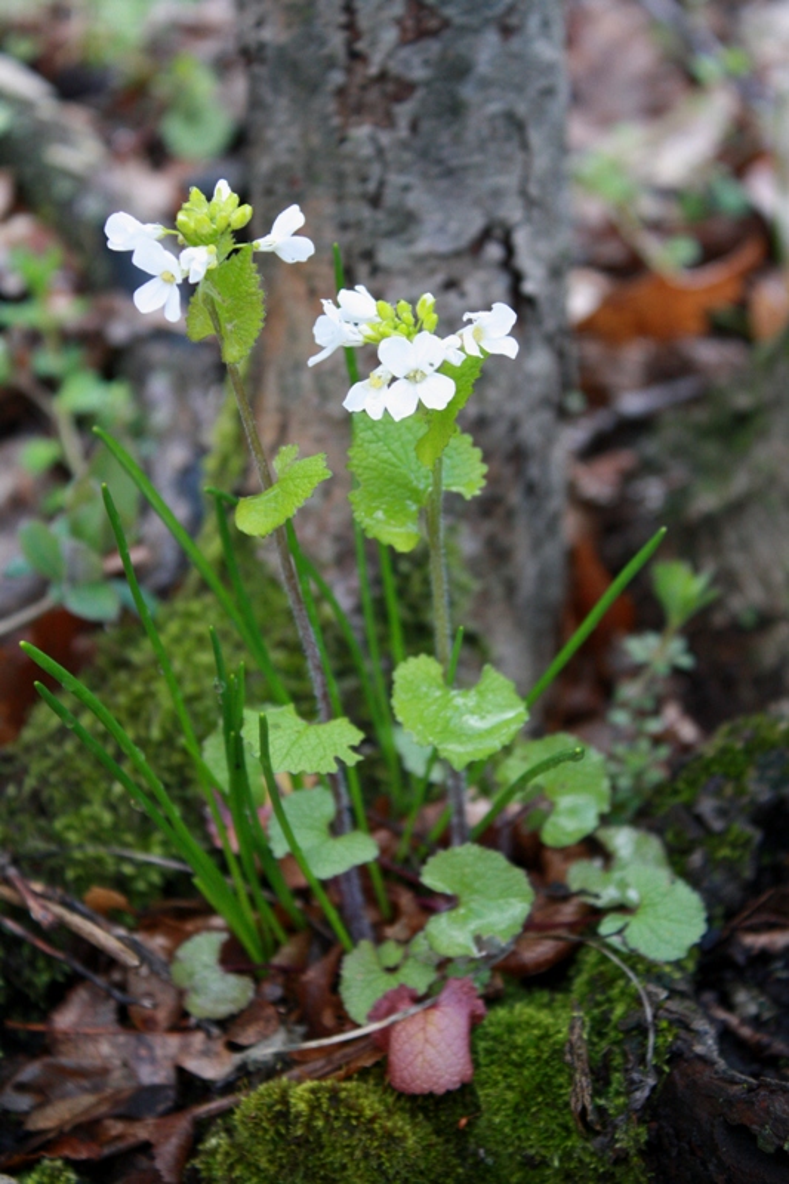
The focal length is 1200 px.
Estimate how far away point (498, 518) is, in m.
0.486
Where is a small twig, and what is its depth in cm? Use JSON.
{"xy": [339, 1036], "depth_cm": 35.0}
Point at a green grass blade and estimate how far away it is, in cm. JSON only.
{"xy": [185, 543], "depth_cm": 36.2}
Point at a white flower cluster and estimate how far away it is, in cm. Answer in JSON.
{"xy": [407, 354], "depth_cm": 28.2}
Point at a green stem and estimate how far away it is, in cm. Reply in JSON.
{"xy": [304, 634], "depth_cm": 34.4}
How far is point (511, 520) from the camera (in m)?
0.493
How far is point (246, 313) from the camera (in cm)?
30.0
